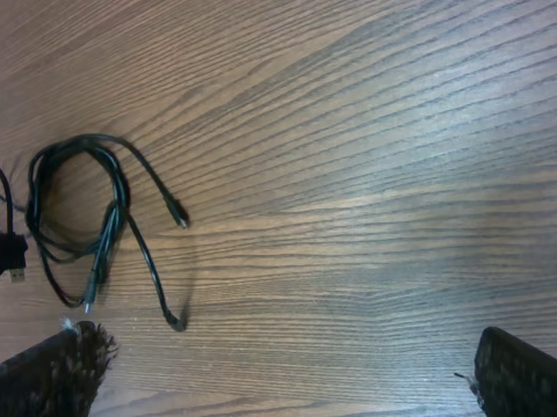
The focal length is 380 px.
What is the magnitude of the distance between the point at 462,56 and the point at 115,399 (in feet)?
1.571

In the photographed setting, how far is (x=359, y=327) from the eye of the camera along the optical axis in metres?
0.289

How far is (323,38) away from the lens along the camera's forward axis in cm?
27.3

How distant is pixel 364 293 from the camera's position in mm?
283

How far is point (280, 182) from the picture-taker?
0.304m

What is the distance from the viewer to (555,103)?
0.703 feet

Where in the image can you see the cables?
(111, 232)

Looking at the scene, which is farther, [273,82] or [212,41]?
[212,41]

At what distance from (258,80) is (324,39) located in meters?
0.061

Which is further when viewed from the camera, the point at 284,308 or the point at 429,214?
the point at 284,308

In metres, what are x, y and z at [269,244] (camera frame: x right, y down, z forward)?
(-0.007, 0.030, 0.316)

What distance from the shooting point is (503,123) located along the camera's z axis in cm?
22.8

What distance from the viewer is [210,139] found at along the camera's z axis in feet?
1.081

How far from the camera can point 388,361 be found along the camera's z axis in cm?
28.1

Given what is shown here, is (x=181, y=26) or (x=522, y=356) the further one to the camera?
(x=181, y=26)

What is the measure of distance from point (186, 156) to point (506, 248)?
0.867 feet

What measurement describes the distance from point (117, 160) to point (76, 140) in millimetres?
63

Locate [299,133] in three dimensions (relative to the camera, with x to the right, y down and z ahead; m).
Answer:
(0.017, -0.058, 0.291)
